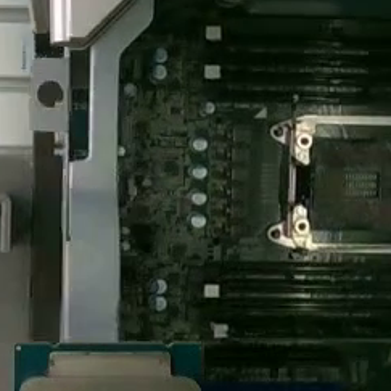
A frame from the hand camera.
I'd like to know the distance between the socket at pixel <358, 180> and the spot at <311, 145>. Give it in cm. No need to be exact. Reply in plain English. The distance of the socket at pixel <358, 180> from the spot at <311, 145> is about 3cm.
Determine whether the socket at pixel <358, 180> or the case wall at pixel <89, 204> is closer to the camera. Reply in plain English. Comparing how far the socket at pixel <358, 180> and the case wall at pixel <89, 204> are from the camera, the nearer is the case wall.
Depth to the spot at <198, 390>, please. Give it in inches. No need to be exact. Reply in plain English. The estimated depth of the spot at <198, 390> from the camera is 6in.
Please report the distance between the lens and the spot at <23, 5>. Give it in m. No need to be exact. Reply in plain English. The spot at <23, 5> has a depth from the camera of 0.35m.
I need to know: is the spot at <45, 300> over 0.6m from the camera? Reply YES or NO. NO
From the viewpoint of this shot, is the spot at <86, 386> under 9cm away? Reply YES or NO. NO
